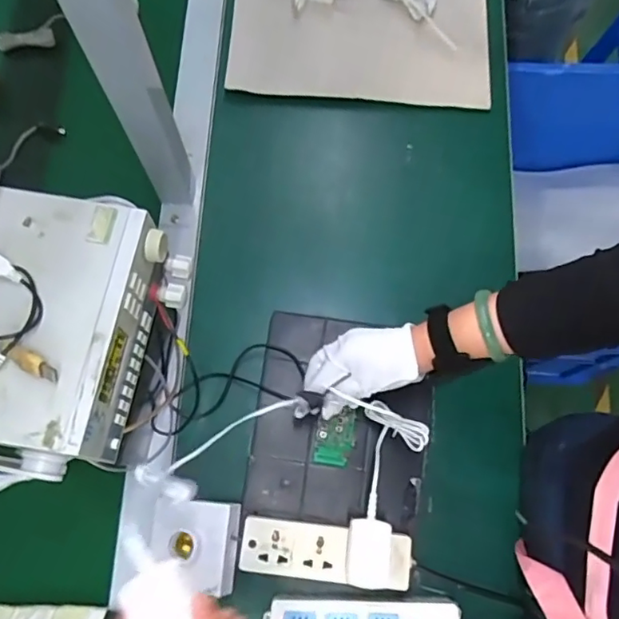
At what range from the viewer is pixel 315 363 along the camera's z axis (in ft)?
1.83

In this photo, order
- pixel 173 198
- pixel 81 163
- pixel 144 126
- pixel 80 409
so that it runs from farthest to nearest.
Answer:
pixel 81 163
pixel 173 198
pixel 144 126
pixel 80 409

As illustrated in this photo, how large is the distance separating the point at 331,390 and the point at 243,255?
264 mm

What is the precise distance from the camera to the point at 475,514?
596 mm

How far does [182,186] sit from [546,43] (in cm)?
66.4

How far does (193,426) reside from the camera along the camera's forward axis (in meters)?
0.63

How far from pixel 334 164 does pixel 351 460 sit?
0.38m

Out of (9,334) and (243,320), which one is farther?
(243,320)

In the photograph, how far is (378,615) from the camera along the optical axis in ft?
1.79

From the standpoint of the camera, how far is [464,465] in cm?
62.9

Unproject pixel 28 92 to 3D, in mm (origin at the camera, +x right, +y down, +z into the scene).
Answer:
(-366, -282, 738)

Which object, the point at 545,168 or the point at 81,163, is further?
the point at 545,168

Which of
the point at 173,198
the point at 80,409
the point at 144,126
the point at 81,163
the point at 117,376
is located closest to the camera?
the point at 80,409

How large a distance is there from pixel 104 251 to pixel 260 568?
336 millimetres

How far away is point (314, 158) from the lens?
734mm

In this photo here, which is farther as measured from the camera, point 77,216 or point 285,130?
point 285,130

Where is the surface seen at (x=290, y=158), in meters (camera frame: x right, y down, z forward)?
(-0.025, -0.196, 0.733)

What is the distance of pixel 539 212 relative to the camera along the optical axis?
103.0 cm

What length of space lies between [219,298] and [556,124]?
26.79 inches

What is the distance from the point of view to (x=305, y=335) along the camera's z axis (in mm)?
636

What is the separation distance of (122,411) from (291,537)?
8.25 inches

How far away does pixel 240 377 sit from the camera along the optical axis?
648 mm

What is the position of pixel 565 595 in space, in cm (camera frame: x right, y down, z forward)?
(21.3, 23.8, 44.9)
